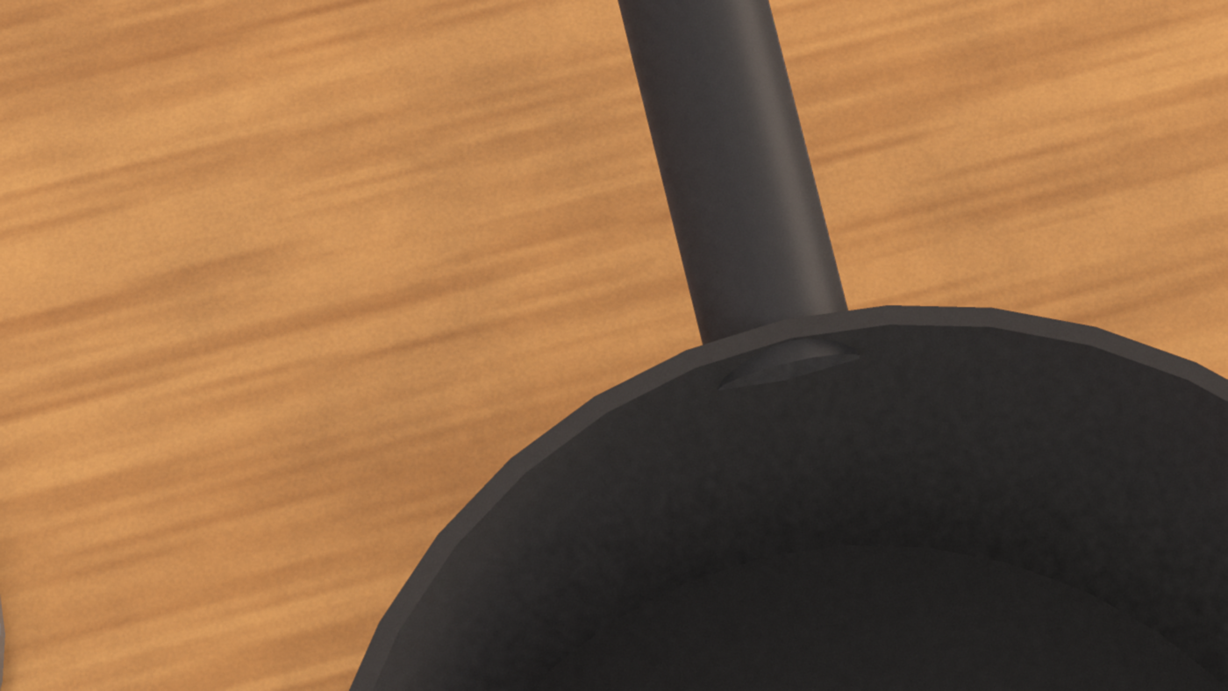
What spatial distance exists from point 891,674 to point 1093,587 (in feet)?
0.12

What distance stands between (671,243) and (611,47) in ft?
0.13

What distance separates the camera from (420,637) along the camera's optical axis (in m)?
0.41

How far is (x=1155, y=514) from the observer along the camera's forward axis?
0.46 meters

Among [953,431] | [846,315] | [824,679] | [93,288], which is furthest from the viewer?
[93,288]

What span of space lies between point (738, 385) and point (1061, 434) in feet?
0.18

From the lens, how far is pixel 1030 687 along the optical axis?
1.613ft

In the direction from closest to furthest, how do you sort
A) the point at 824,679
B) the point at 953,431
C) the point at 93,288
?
the point at 953,431 < the point at 824,679 < the point at 93,288

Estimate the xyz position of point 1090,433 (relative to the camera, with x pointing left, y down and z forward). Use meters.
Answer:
(-0.072, 0.013, 0.442)

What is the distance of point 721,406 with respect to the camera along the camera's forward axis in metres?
0.43

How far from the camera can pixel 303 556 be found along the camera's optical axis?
0.51 meters

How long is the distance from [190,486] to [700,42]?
0.14 meters

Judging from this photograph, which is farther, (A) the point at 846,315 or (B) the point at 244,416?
(B) the point at 244,416

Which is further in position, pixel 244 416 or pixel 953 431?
pixel 244 416

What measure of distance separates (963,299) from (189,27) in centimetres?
15.0

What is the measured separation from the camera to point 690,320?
0.52 meters

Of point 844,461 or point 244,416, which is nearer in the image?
point 844,461

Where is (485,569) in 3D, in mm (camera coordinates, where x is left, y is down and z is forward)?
(18, 32, 424)

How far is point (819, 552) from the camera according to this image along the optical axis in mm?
501

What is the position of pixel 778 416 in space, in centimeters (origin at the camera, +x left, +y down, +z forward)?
(-2.5, 1.1, 44.3)

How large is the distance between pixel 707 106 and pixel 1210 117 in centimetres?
14.7

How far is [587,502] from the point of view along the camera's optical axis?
43.8cm

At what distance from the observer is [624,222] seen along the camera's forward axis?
0.53m
